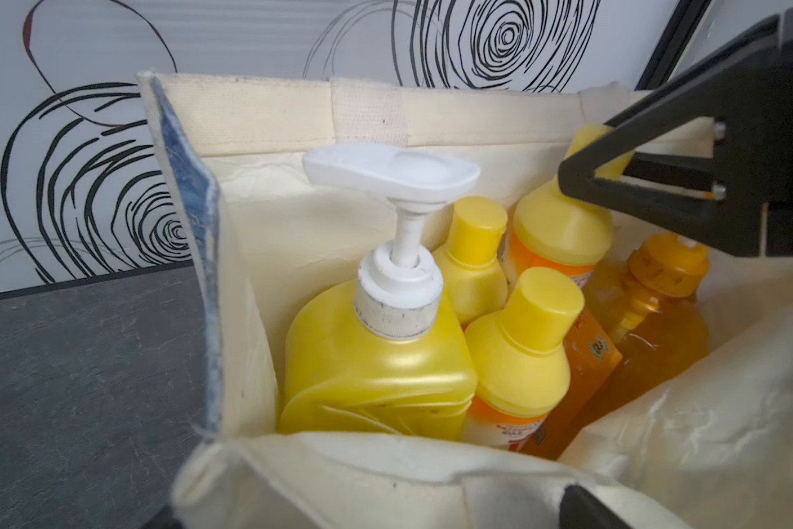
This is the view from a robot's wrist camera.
To point right at the small yellow bottle at 560,231, the image-frame shift for the gripper is up.
Looking down the gripper's axis, the fingertips are behind the small yellow bottle at 560,231 by twelve centimetres.
I need to move sideways to line up with the small yellow bottle at 560,231, and the move is nine centimetres right.
